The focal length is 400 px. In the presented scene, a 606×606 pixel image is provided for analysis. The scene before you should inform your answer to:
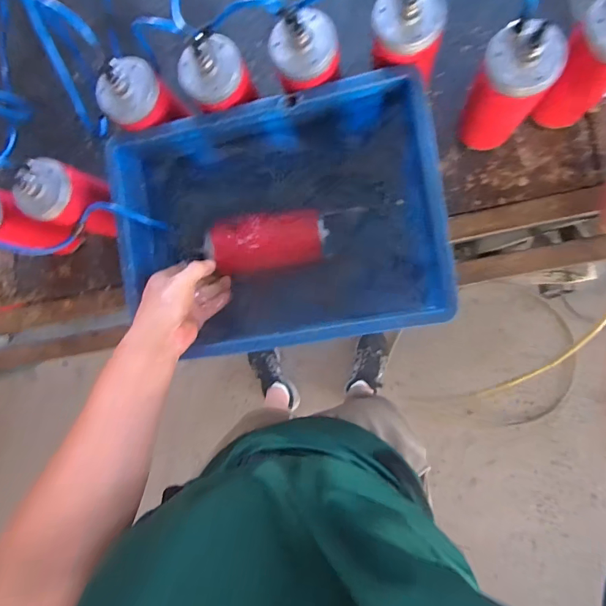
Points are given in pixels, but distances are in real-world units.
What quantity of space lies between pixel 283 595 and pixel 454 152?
1.879ft

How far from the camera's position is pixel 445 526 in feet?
3.997

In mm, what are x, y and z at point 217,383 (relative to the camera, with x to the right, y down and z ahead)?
(-314, 296, 1480)

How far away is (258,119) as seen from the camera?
492 mm

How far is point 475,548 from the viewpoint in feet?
4.332

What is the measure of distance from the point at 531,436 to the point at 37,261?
4.729ft

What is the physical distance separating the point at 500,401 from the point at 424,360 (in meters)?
0.285

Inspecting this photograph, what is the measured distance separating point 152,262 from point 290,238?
0.646 ft

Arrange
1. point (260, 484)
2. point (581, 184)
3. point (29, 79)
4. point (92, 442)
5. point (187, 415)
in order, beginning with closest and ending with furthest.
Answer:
point (260, 484)
point (92, 442)
point (581, 184)
point (29, 79)
point (187, 415)

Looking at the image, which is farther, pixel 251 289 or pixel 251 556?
pixel 251 289

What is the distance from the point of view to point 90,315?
672 mm

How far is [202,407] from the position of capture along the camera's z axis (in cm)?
147.8

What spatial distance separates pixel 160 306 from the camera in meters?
0.456

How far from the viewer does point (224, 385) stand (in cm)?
148.1

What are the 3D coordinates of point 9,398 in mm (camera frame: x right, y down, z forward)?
(-1187, 387, 1627)

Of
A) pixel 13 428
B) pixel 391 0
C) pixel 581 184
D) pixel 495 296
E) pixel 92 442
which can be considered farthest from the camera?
pixel 13 428

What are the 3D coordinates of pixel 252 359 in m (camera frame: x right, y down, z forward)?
(-0.173, 0.192, 1.380)

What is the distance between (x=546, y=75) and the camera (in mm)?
409

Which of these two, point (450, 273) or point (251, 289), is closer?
point (450, 273)

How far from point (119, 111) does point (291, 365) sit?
102.3 cm

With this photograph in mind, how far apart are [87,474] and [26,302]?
0.464 meters

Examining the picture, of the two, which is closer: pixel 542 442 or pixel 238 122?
pixel 238 122

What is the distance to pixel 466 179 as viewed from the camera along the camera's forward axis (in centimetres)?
58.3
